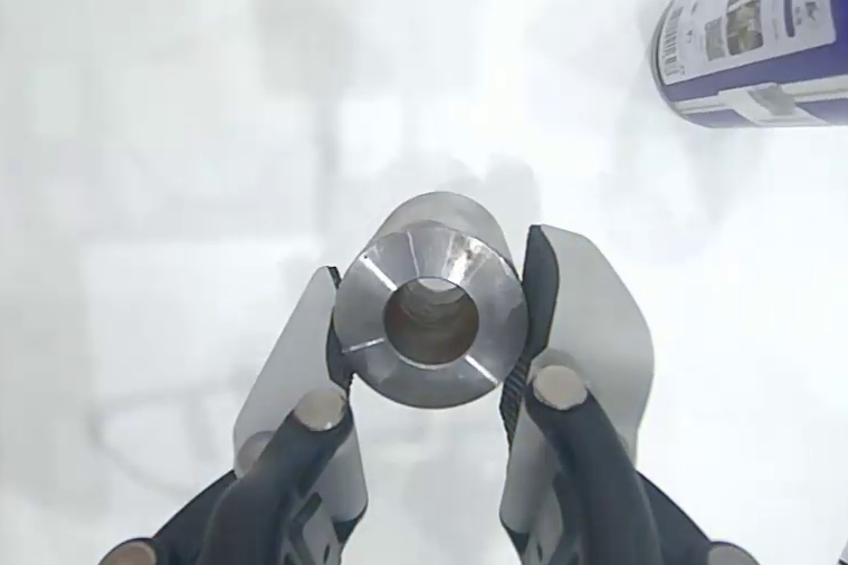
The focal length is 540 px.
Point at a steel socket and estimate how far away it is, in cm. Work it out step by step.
Position in the image: (431, 329)
Opposite edges: (364, 248), (513, 364)
Apparent size = sqrt((513 - 364)^2 + (364 - 248)^2) = 189 px
True size: about 3.5 cm
Distance = focal length * true size / apparent size = 540 * 3.5 / 189 = 10.0 cm
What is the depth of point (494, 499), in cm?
19.8
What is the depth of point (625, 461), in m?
0.076
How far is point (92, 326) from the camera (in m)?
0.189
